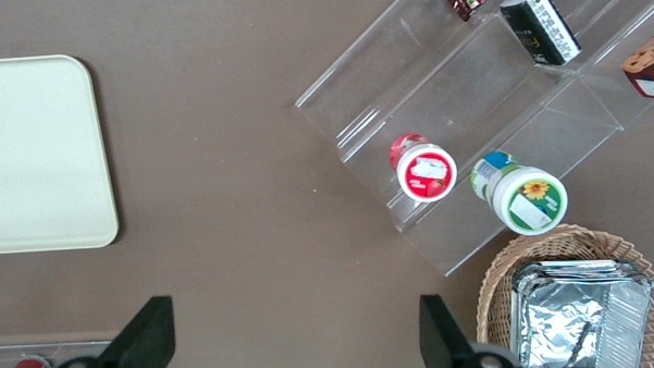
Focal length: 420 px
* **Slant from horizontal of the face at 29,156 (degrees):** 0 deg
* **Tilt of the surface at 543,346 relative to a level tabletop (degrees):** 12 deg
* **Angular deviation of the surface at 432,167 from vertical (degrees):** 89 deg
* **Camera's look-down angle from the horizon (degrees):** 73 deg
